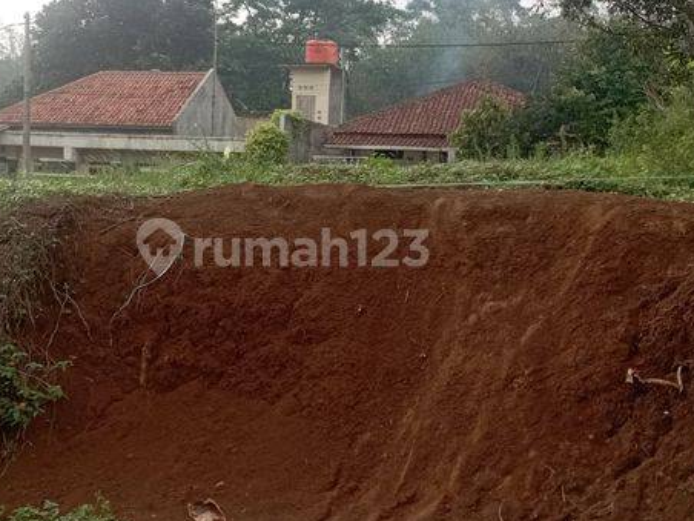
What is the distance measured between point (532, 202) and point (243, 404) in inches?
86.1

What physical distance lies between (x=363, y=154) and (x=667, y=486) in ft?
58.4

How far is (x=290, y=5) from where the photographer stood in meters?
33.1

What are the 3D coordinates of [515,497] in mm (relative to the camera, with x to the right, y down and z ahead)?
(752, 1062, 3952)

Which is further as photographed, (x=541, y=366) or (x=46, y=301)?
(x=46, y=301)

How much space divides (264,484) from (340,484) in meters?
0.39

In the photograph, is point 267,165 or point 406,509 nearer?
point 406,509

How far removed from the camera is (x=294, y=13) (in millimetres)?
33234

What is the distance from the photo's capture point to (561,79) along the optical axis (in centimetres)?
1684

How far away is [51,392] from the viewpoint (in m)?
4.98

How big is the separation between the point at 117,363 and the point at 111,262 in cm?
78

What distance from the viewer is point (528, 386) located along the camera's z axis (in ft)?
14.5

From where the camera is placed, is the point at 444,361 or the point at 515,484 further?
the point at 444,361

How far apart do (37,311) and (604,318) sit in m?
3.43

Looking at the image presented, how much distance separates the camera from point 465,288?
5156mm

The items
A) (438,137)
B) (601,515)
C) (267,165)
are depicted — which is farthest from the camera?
(438,137)

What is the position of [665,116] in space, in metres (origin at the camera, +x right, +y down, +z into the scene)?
(3.11, -1.42, 8.68)

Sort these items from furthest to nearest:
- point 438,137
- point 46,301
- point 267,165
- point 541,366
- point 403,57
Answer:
point 403,57 > point 438,137 > point 267,165 > point 46,301 > point 541,366

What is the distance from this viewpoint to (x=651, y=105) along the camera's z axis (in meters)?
10.3

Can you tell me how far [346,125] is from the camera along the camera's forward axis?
2279 cm

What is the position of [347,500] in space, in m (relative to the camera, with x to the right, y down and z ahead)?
(0.00, 1.19, 4.32)

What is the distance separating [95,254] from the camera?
577 cm

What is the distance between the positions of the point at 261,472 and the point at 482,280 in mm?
1711
